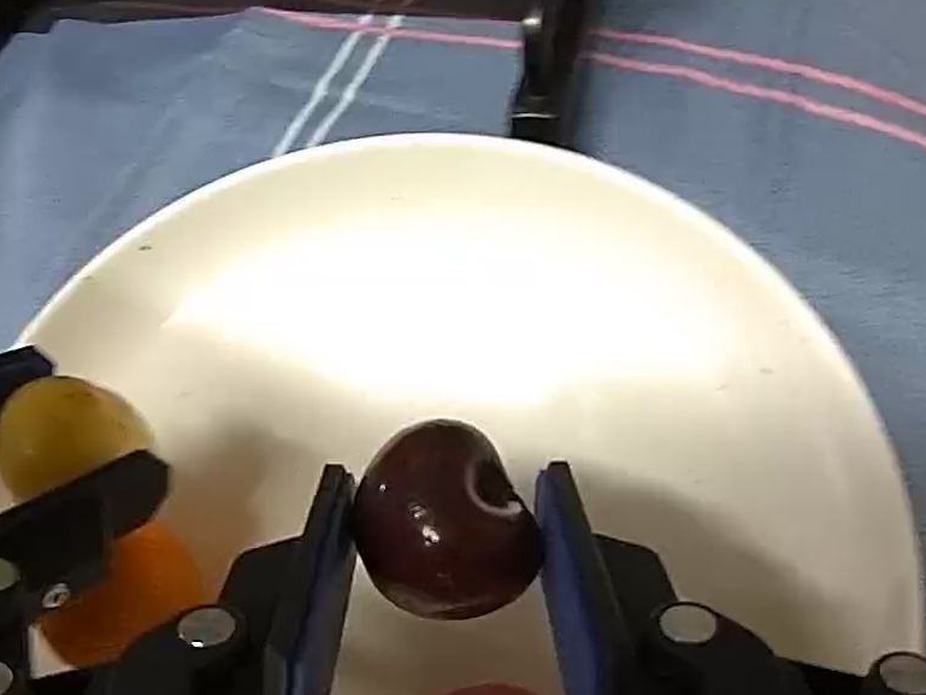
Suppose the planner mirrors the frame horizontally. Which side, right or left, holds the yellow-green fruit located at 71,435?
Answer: Right.
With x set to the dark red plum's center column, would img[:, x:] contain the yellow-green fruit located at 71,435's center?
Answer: No.
